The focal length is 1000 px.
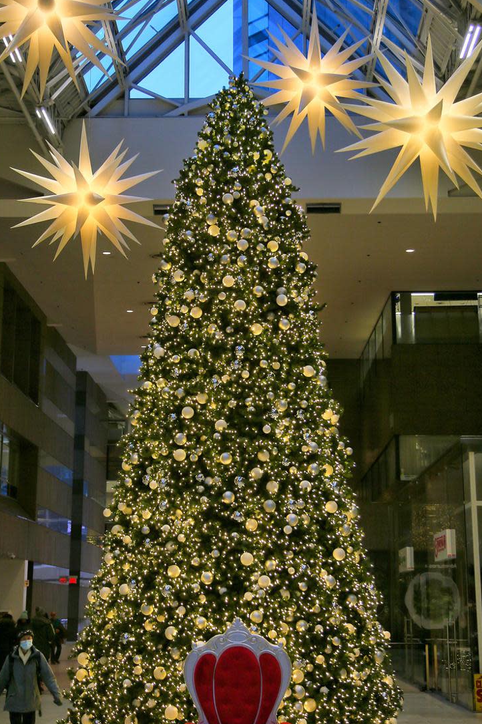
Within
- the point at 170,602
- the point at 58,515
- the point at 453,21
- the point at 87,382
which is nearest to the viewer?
the point at 170,602

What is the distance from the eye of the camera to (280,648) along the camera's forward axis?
911 cm

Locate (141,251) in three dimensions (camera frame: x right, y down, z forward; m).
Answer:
(-2.47, -2.75, 24.83)

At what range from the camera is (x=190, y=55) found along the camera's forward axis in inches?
877

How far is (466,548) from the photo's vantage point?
17137 mm

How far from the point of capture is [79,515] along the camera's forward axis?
43.5 metres

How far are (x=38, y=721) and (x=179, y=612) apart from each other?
635 cm

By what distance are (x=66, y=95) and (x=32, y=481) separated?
14.7 meters

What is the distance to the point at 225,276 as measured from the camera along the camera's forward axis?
10382 mm

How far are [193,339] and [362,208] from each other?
12288 millimetres

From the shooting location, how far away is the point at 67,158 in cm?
2207

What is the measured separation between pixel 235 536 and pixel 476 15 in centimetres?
1039

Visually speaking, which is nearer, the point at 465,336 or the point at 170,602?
the point at 170,602

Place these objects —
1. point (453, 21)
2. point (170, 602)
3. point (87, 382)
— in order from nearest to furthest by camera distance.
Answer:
point (170, 602)
point (453, 21)
point (87, 382)

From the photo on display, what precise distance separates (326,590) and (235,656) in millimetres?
1168

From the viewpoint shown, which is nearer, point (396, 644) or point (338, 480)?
point (338, 480)

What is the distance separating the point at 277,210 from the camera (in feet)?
35.5

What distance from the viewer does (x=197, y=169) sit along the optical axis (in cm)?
1095

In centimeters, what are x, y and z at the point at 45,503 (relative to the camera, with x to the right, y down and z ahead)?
(-673, 487, 3456)

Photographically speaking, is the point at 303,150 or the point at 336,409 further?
the point at 303,150

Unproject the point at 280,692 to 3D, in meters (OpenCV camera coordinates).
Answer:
(0.36, 2.98, 9.07)

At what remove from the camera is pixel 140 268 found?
85.6 ft

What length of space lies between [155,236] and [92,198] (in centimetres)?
1440
